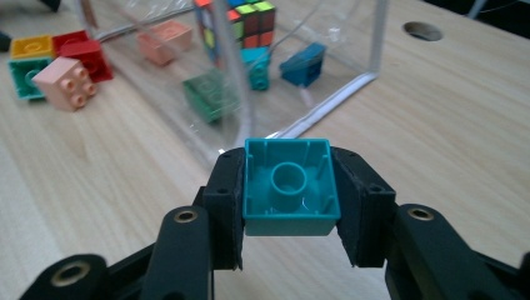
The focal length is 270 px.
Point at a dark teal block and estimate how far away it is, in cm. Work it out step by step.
Pixel: (24, 68)
Opposite edges: (30, 58), (33, 97)
Size in pixels = √((33 − 30)² + (97 − 58)²) = 39 px
Real size ≈ 3.2 cm
Depth = focal length × real size / size in pixels = 270 × 3.2 / 39 = 22.2 cm
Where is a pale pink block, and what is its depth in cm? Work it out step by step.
Pixel: (63, 81)
Opposite edges: (47, 100), (85, 69)
Size in pixels = √((85 − 47)² + (100 − 69)²) = 49 px
Real size ≈ 3.9 cm
Depth = focal length × real size / size in pixels = 270 × 3.9 / 49 = 21.5 cm
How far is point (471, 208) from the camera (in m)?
0.19
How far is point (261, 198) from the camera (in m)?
0.10
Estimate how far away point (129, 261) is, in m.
0.06
